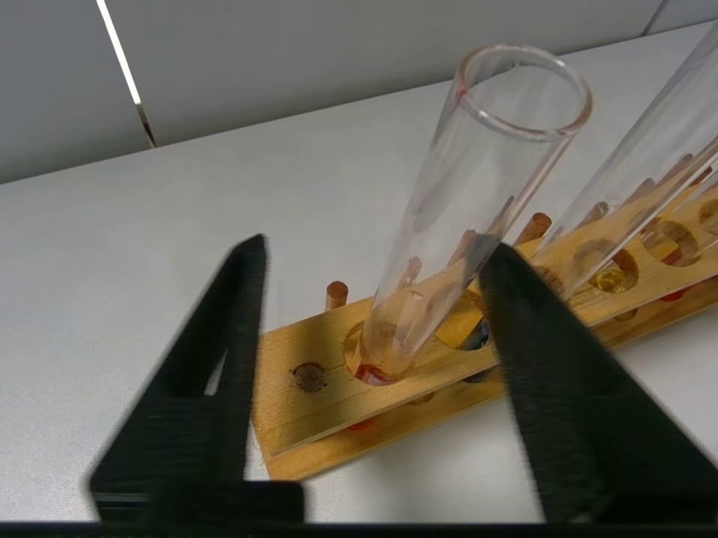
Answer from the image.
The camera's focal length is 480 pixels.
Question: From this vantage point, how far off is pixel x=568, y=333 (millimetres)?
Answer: around 88 millimetres

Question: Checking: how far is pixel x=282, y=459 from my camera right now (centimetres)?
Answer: around 20.3 centimetres

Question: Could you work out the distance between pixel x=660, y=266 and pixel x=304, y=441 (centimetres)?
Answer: around 14.0 centimetres

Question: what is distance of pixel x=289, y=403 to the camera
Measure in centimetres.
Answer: around 14.1 centimetres

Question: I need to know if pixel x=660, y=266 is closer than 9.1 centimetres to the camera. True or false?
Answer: false

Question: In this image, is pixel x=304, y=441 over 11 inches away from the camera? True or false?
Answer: false

